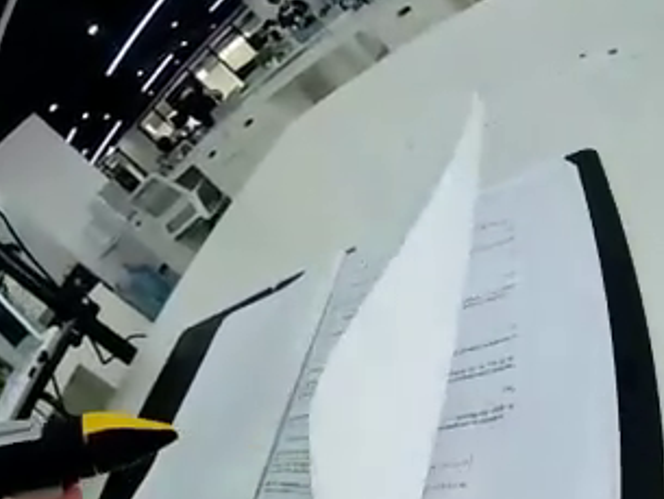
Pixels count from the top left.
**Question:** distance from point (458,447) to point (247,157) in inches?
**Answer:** 108 inches.

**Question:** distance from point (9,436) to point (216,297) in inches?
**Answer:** 15 inches.

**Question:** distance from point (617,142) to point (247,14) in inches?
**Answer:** 236 inches.

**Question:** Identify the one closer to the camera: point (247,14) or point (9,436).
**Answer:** Point (9,436).

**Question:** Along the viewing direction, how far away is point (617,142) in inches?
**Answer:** 10 inches.

